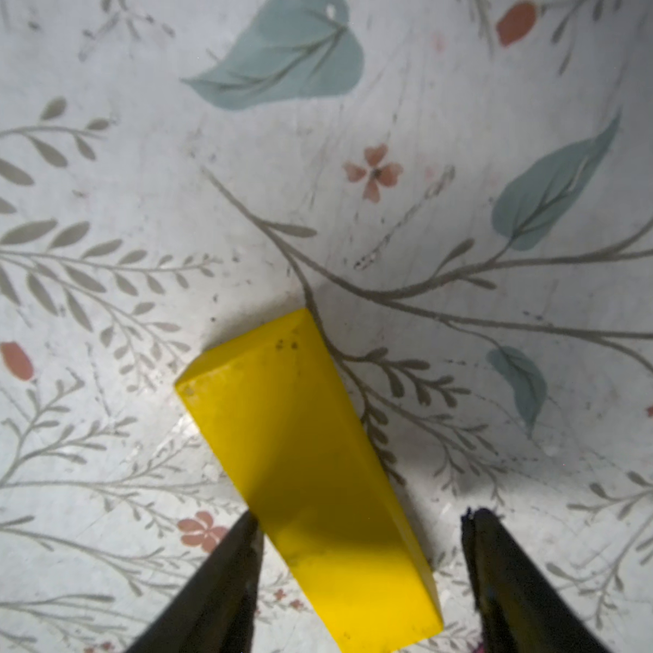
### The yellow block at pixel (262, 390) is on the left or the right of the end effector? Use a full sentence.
Relative to the end effector, the yellow block at pixel (262, 390) falls on the left.

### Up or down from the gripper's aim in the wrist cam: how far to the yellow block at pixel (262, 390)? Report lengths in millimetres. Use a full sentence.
Measured in the wrist cam image, the yellow block at pixel (262, 390)'s vertical distance from the end effector's aim line is 43 millimeters up.

